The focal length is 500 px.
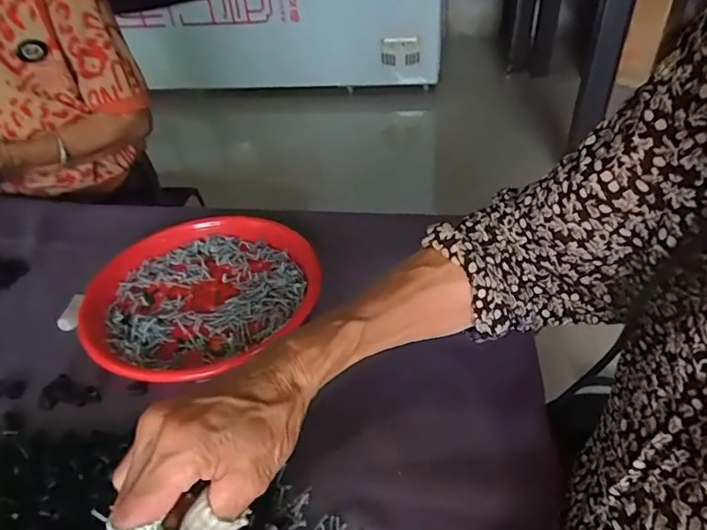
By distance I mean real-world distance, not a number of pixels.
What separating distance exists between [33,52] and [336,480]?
681 millimetres

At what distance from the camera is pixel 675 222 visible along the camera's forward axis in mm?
260

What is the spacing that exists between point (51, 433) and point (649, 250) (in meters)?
0.461

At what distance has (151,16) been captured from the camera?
175.1 cm

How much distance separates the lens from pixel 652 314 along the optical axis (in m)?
0.293

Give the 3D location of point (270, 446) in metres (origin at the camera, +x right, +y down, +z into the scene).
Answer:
(-0.041, 0.088, 0.243)

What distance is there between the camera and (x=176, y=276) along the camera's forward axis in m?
0.565

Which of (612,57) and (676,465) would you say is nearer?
(676,465)

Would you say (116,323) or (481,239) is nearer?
(481,239)

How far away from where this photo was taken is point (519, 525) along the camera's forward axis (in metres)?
0.353

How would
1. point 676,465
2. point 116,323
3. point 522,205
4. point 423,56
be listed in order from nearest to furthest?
1. point 676,465
2. point 522,205
3. point 116,323
4. point 423,56

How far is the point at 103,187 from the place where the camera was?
796 millimetres

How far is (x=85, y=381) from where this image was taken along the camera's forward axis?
456 mm

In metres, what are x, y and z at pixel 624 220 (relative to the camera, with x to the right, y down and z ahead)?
(0.156, -0.026, 0.288)

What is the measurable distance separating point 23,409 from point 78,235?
0.854ft

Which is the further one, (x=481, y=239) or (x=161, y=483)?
(x=481, y=239)

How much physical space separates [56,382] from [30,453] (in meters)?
0.074

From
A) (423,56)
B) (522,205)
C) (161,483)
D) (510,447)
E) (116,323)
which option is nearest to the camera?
(161,483)

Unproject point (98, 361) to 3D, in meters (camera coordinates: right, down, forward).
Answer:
(-0.232, 0.087, 0.456)

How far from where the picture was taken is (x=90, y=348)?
464 mm

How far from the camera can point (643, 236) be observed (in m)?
0.287

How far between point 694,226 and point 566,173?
7.8 centimetres

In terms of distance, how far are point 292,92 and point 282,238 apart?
1.901 metres
